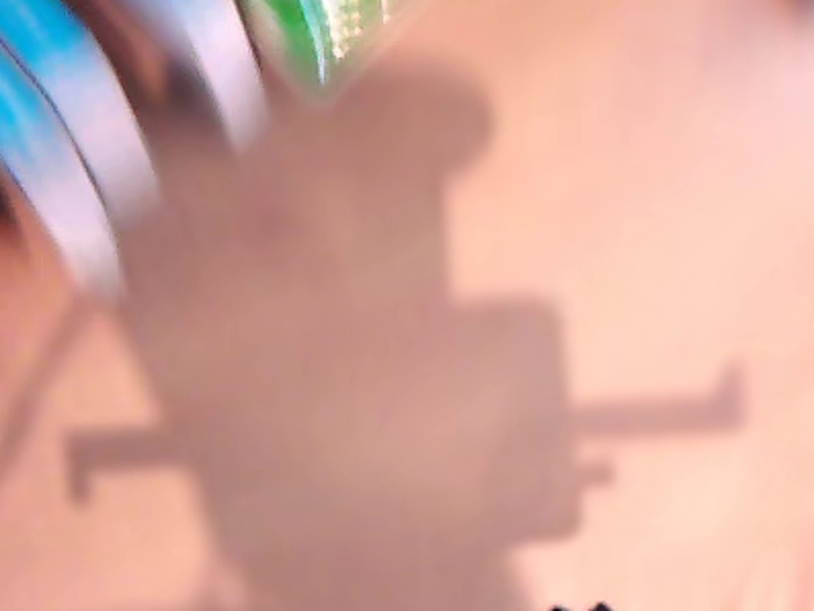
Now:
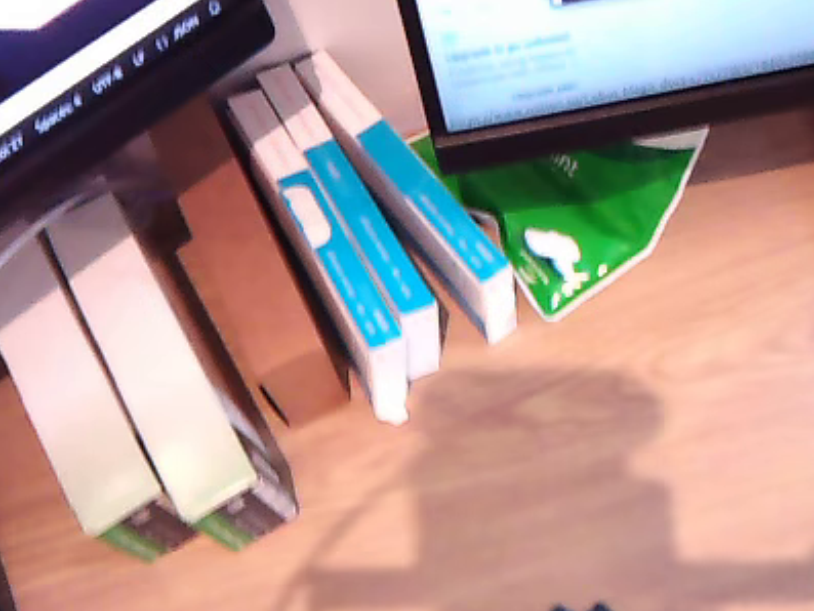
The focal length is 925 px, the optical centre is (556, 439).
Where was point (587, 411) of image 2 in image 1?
[392, 205]
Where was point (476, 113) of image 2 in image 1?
out of view
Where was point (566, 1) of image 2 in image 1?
out of view
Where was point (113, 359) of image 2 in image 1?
out of view
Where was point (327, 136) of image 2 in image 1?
out of view
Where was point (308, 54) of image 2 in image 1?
out of view
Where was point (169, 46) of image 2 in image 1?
out of view
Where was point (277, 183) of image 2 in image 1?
out of view
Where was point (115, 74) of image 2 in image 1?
out of view
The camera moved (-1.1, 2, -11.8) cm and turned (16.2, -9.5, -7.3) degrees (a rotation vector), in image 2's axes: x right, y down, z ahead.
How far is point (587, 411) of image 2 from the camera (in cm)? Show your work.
Match in image 1: (392, 205)
Lens distortion: small
Without the rotation = (392, 205) rotated by (-16.2, 9.5, 7.3) degrees = (564, 464)
Disparity in y = 464 - 411 = 53 px
Pixels from centre = 464 - 439 = 25 px
Depth = (focal length * move down - pixels from centre * move ahead) / disparity = (925 * 2 - 25 * (-11.8)) / 53 = (1850 - (-295)) / 53 = 2145 / 53 = 40.5 cm
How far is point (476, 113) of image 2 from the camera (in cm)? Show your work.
Match in image 1: out of view, so can't triangulate
Depth: about 30.5 cm
